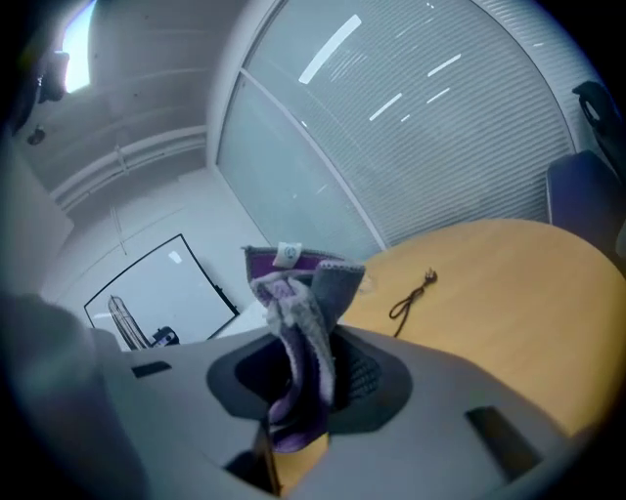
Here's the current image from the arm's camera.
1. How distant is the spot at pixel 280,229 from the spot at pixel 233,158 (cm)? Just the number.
85.5
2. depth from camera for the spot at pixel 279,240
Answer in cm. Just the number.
142.0
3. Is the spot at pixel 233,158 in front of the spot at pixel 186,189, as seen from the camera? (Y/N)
Y
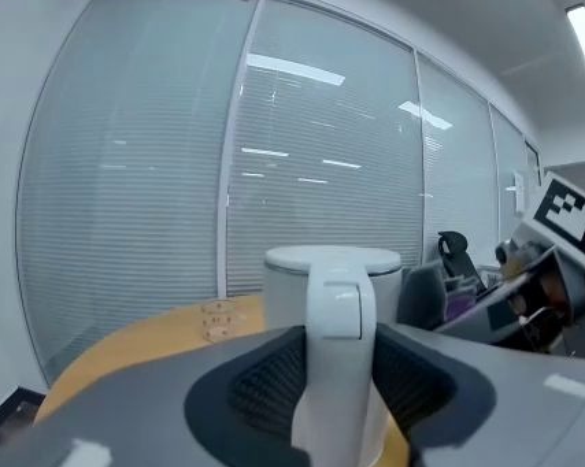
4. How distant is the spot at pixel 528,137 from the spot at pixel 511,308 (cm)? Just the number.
352.7
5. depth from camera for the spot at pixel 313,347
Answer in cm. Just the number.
10.0
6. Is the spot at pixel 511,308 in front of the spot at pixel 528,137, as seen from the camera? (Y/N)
Y
